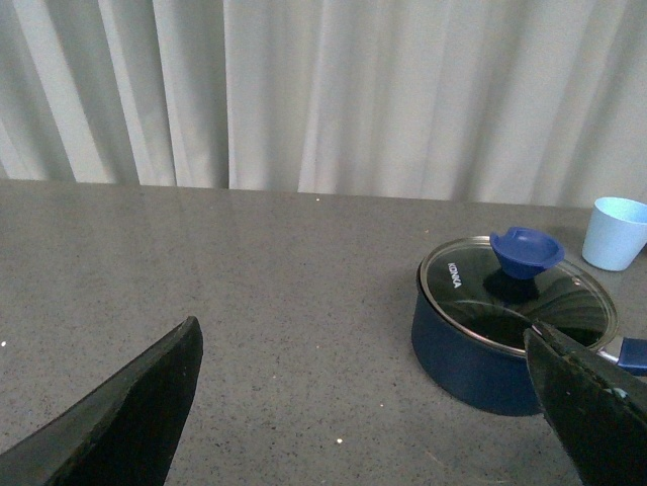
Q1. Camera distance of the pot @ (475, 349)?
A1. about 324 millimeters

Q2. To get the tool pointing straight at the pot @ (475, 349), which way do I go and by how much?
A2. right: 115 millimeters, then down: 163 millimeters

